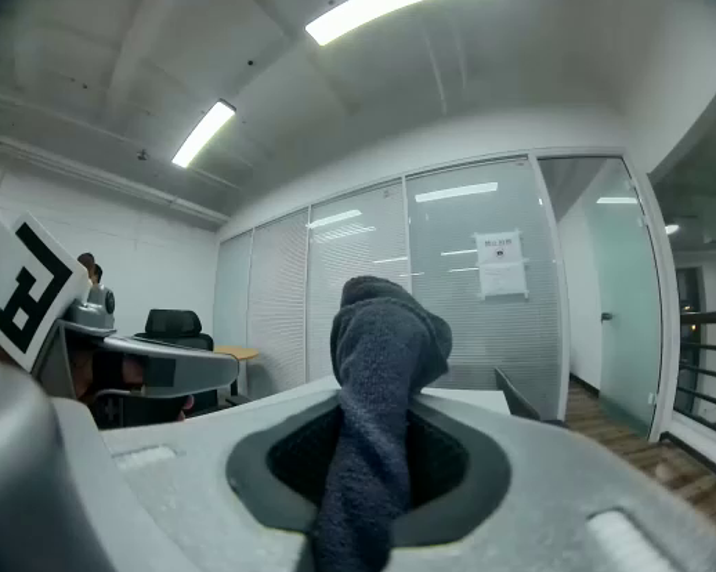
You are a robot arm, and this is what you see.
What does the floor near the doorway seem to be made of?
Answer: Wood or wood-look planks
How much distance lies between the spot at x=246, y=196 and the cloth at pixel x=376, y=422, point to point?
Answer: Approx. 4.32 meters
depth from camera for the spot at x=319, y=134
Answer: Approx. 2.71 meters
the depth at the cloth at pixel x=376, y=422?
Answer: Approx. 0.07 meters
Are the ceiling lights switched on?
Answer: Yes, the ceiling lights are on.
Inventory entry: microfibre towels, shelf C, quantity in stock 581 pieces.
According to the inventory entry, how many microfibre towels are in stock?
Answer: There are 581 pieces in stock.
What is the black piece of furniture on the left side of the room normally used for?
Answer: Sitting on
